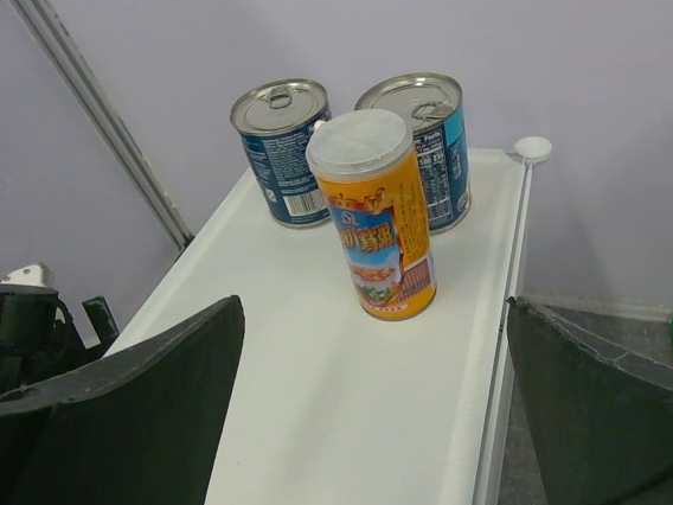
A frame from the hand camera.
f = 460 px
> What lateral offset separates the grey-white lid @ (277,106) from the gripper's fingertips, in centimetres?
8.5 cm left, more or less.
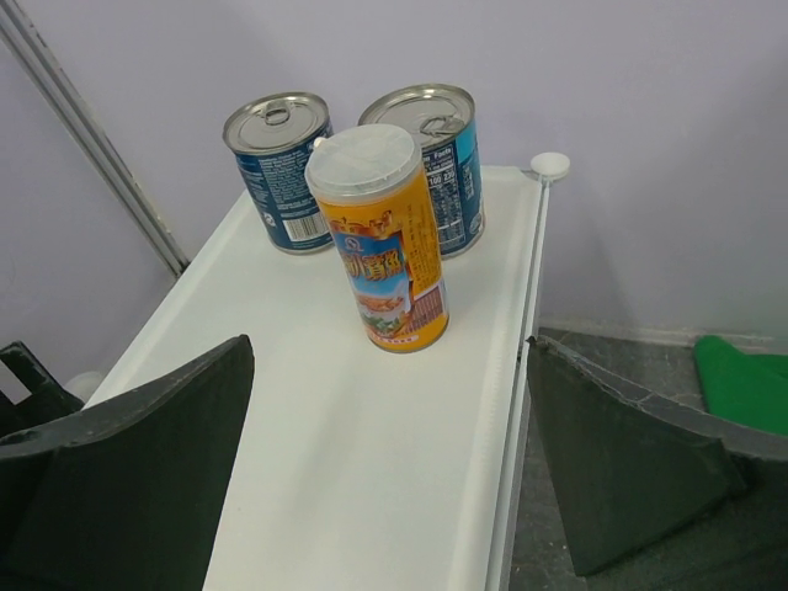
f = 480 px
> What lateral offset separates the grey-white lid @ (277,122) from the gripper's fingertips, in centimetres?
9.0 cm left, more or less.
